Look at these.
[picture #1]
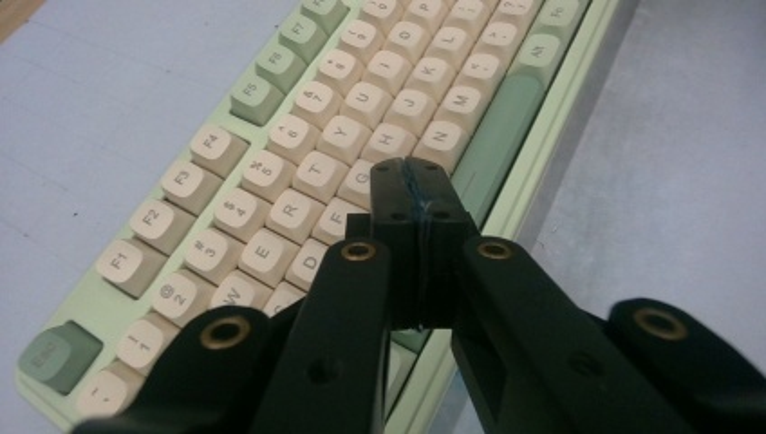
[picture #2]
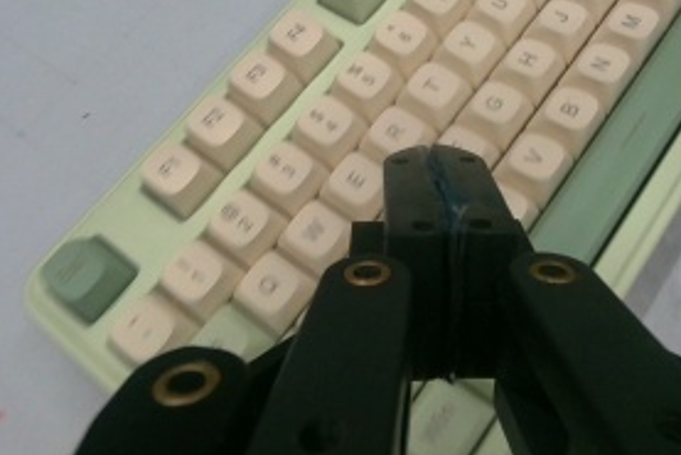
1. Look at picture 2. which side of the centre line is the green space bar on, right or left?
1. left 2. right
2
